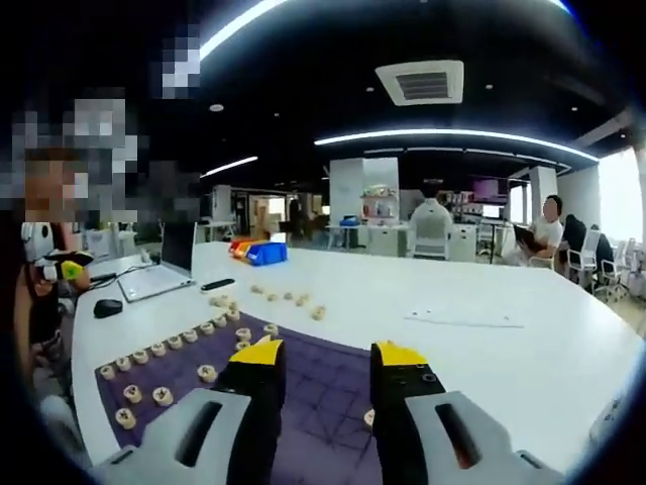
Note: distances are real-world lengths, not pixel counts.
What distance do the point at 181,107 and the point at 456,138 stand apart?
17.226ft

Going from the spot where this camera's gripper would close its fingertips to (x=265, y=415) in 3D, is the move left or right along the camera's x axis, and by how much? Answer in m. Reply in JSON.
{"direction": "left", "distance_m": 0.032}

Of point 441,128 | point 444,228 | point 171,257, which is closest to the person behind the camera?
point 171,257

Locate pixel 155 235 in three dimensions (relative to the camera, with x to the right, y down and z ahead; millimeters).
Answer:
(-4022, -188, 3784)

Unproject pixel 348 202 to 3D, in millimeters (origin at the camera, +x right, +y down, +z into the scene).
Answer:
(544, -1069, 5416)

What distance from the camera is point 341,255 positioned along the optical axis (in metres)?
1.072

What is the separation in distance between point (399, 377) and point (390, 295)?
0.496 metres

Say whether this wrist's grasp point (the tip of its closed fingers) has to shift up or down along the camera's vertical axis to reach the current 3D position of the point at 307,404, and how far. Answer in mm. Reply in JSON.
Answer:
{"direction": "down", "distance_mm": 134}

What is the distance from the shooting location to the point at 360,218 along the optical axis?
384.0cm

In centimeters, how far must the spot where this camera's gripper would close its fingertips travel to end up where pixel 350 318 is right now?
31.6

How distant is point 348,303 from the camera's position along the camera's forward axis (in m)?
0.503

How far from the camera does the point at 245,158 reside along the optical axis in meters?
4.803

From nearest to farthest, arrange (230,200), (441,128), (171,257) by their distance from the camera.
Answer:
1. (171,257)
2. (441,128)
3. (230,200)

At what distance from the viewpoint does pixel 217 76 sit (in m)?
1.679

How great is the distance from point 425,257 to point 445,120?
2.406m

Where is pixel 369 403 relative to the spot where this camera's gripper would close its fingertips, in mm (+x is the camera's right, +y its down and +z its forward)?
(39, 134, 69)

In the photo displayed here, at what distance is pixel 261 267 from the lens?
0.846m

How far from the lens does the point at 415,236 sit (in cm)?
254.3

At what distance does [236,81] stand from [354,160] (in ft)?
12.841

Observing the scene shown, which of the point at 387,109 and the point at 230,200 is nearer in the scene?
the point at 387,109

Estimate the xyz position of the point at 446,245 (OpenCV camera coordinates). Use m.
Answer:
(1.474, 0.013, 2.347)

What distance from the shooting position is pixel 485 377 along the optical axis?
0.638 ft

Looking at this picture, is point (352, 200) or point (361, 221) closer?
point (361, 221)

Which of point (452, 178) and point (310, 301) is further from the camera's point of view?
point (452, 178)

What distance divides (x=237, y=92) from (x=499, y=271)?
10.546ft

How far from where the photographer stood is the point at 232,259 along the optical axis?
980 millimetres

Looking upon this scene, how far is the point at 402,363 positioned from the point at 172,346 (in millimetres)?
371
